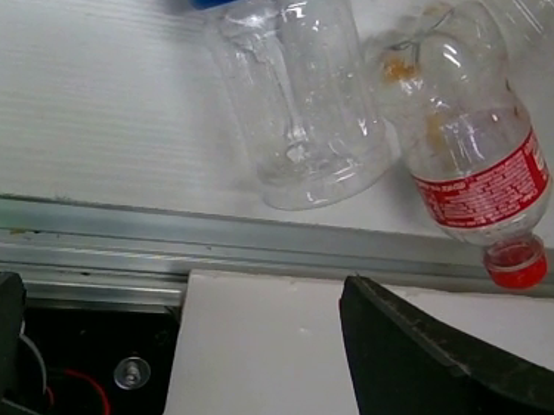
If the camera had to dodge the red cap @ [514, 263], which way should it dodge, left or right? left
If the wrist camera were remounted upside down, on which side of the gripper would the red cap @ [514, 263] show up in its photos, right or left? left
